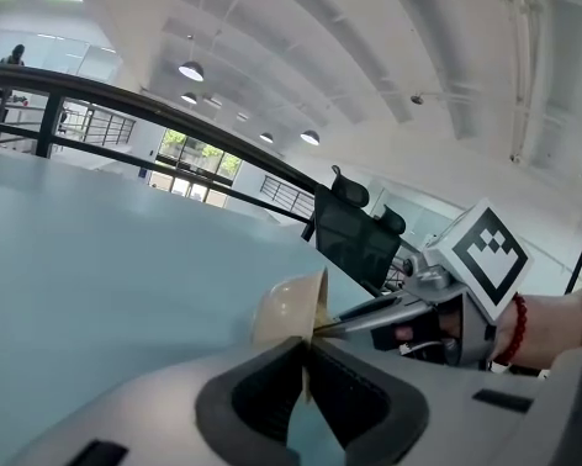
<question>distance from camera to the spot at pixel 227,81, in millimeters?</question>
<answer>I'd say 4376mm.</answer>
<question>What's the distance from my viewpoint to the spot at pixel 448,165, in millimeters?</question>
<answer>I'd estimate 3262mm.</answer>
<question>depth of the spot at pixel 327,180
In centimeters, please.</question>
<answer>The depth is 586.3cm.</answer>
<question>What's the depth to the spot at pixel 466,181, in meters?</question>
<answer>3.010m from the camera.</answer>
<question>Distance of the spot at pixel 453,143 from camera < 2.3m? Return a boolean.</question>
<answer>false</answer>
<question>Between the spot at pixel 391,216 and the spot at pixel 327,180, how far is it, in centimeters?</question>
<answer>Looks like 482.2cm.</answer>
